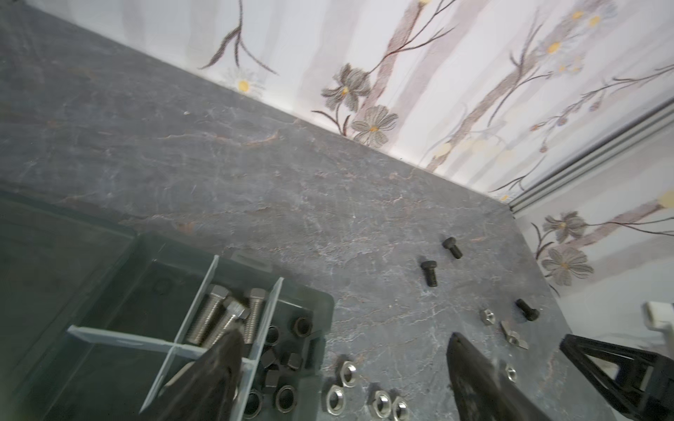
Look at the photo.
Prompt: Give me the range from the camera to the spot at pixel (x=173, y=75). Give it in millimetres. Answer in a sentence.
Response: The camera sees the spot at pixel (x=173, y=75) at a depth of 383 mm.

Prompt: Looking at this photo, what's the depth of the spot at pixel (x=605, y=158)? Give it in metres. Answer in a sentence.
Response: The range from the camera to the spot at pixel (x=605, y=158) is 0.632 m.

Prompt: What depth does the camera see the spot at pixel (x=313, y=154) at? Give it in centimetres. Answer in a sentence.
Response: The range from the camera to the spot at pixel (x=313, y=154) is 44.7 cm.

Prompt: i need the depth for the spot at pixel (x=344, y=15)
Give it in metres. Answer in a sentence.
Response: The distance between the lens and the spot at pixel (x=344, y=15) is 0.391 m.

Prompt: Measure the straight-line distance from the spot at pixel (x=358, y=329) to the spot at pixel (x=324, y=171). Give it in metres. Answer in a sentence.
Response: The real-world distance between the spot at pixel (x=358, y=329) and the spot at pixel (x=324, y=171) is approximately 0.256 m.

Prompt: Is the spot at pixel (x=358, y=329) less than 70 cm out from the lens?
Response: yes

